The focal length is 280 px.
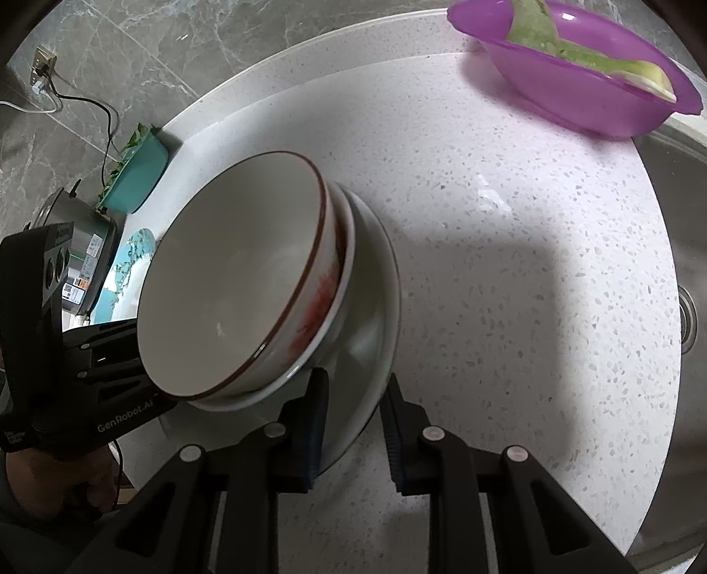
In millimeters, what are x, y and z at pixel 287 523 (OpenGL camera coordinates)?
(-42, -147, -126)

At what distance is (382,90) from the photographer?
24.1 centimetres

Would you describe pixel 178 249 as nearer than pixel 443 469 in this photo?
No

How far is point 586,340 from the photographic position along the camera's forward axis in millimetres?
103

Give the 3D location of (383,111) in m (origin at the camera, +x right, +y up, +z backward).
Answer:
(0.028, 0.164, -0.224)

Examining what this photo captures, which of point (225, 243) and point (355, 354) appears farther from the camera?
point (225, 243)

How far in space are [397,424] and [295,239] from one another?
0.103 m

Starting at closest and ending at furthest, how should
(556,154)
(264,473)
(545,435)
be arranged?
1. (264,473)
2. (545,435)
3. (556,154)

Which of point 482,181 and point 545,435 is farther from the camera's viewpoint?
point 482,181

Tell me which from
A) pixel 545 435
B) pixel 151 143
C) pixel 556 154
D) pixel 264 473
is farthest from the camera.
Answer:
pixel 151 143

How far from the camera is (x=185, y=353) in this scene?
121 mm

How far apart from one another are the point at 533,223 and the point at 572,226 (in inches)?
1.02

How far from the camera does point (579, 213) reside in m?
0.124

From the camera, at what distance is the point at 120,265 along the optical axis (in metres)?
0.288

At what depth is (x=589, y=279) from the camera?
0.365 feet

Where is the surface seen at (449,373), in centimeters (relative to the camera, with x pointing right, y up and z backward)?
(4.8, -4.2, -12.8)

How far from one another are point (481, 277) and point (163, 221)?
419 millimetres

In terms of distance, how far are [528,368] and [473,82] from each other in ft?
0.847

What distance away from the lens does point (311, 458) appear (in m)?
0.070

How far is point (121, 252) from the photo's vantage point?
282mm

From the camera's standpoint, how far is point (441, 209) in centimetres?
16.3

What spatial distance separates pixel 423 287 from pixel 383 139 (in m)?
0.136

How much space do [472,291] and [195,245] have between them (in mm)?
159
